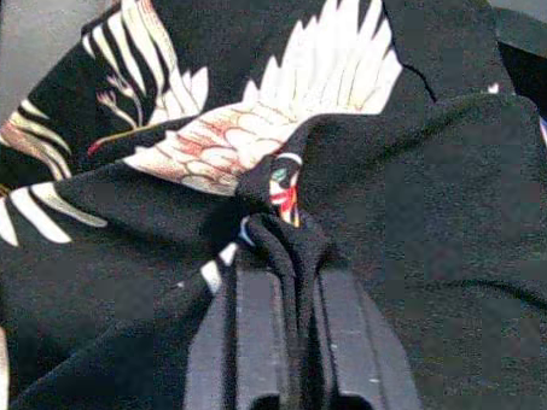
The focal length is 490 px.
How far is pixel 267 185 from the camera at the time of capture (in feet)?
0.331

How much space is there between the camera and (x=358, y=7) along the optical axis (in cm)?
13.8

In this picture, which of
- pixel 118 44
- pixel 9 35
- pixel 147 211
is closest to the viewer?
pixel 147 211

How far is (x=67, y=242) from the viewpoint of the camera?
0.126 metres

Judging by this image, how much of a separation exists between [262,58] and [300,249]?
0.063 meters

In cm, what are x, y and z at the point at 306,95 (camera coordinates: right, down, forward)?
(0.9, -2.9, 13.1)

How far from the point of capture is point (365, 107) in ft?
0.445

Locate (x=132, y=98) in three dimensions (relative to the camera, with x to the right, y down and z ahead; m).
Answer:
(-0.045, -0.034, 0.152)

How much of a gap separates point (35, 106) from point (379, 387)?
0.555 feet

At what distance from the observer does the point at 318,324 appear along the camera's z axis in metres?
0.077

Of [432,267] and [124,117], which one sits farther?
[124,117]

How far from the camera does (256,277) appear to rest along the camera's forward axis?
0.084m

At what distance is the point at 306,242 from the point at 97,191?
0.058 metres

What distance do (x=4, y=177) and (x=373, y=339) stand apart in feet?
0.647

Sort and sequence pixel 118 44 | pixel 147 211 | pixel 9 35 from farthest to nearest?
pixel 9 35, pixel 118 44, pixel 147 211

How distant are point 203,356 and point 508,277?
0.278ft

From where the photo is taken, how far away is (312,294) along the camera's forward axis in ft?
0.275

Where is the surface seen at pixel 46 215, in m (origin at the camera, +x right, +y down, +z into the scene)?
(-0.063, 0.003, 0.131)

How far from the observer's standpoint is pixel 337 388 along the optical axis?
69mm

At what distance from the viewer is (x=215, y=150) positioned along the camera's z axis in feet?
0.399

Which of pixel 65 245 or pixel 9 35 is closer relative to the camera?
pixel 65 245

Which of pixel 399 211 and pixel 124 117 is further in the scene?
pixel 124 117
